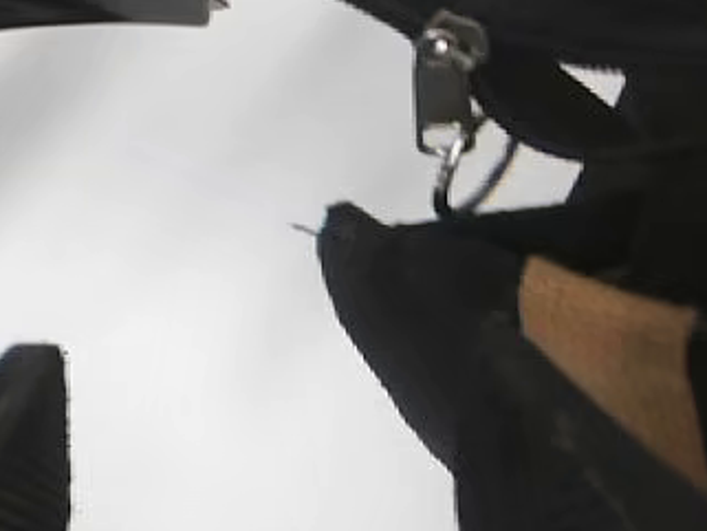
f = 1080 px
Query: Estimate the camera's range to the spot at (300, 421). (in inches)
Result: 14.8
Query: Quick one: depth of the spot at (666, 272) in inches?
Result: 6.3
Query: distance camera the spot at (117, 221)
(in inches)
Result: 16.8
Query: Give the depth of the spot at (505, 479) relative to the camera. (in inches)
Result: 4.1
Query: I need to know: is the spot at (388, 252) over 3 inches from the camera? Write 1 for yes and 0 for no.
Result: 1
Query: Please tell me the depth of the spot at (252, 212) as seen from the camera. (in inches)
Result: 16.0
